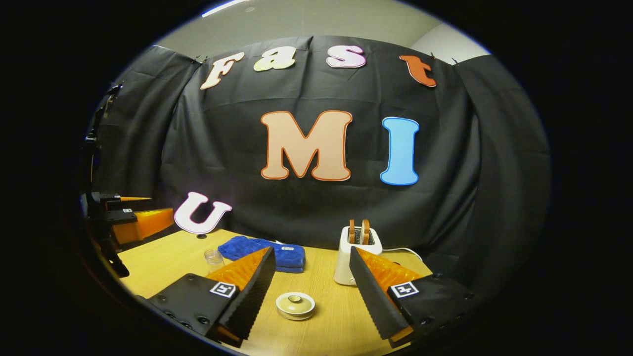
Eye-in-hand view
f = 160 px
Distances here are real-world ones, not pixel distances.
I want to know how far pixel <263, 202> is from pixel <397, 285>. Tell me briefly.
They're about 70.5 centimeters apart.
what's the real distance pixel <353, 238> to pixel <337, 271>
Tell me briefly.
Around 12.6 centimeters, point to point.
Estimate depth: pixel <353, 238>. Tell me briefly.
43.1 centimeters, roughly.
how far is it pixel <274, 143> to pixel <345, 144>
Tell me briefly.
Somewhere around 29.6 centimeters.
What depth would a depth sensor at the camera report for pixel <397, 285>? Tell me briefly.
It's roughly 6.6 centimeters from the lens.
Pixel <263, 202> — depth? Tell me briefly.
The camera is 70.6 centimeters from pixel <263, 202>.
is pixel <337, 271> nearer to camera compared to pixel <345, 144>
Yes.
